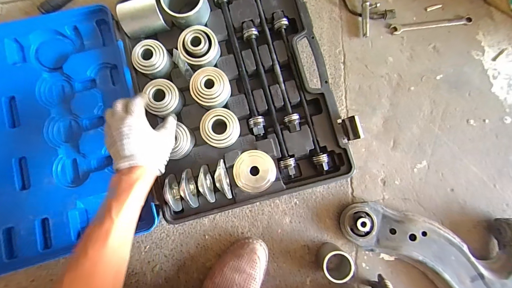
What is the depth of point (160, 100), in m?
0.45
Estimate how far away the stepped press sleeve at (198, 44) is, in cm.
48.5
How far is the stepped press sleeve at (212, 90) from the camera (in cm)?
48.3
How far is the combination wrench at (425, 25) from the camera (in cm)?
53.9
